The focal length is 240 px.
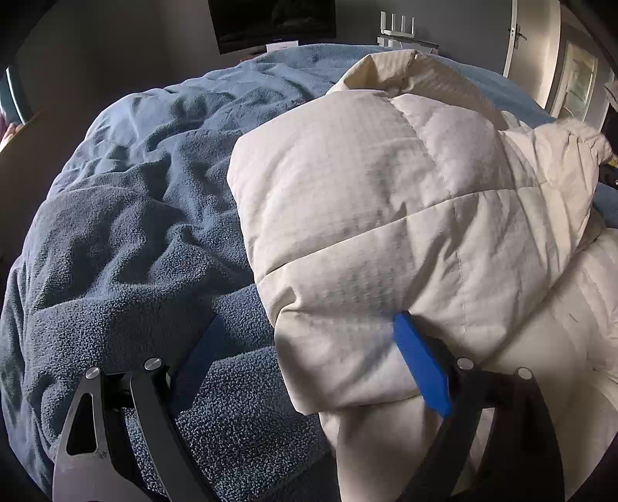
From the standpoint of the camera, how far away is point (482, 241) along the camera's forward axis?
92 mm

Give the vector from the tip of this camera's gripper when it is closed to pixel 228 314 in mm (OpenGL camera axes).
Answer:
(-51, -5, -15)

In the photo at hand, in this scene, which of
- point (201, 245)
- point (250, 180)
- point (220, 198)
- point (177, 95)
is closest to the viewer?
point (250, 180)

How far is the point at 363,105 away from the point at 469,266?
11.3 cm

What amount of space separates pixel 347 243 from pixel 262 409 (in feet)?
0.295

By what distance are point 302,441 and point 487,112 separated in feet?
1.154

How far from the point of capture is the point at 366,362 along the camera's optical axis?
95 millimetres

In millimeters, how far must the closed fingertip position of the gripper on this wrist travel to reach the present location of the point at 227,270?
74

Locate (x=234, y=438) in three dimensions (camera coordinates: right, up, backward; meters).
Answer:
(-0.034, -0.085, -0.081)

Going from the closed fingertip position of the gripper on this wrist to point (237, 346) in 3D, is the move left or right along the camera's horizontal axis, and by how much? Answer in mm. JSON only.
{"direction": "left", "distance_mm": 42}

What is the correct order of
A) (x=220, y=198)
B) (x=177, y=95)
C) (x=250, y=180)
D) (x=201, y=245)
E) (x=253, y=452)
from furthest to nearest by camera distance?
1. (x=177, y=95)
2. (x=220, y=198)
3. (x=201, y=245)
4. (x=250, y=180)
5. (x=253, y=452)

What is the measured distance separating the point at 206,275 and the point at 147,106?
449 mm

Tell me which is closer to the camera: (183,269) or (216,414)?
(216,414)

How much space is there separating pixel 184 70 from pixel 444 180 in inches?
68.23

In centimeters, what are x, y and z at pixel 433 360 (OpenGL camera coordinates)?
(4.5, -3.8, -7.0)

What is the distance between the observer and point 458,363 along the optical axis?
0.218 ft

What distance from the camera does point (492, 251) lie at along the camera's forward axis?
8.9 centimetres

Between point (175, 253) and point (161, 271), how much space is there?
19mm

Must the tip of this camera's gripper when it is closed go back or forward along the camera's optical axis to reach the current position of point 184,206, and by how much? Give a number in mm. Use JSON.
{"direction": "forward", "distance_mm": 82}

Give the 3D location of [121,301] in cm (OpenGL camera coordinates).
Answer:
(-11.7, -3.0, -11.3)

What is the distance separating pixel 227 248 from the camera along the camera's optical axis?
18.2 cm

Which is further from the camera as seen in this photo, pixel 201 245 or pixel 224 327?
pixel 201 245

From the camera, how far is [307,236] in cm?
11.1

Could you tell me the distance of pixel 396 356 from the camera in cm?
9.4

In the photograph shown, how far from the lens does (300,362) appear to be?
0.099 metres

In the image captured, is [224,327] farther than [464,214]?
Yes

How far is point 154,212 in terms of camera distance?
195mm
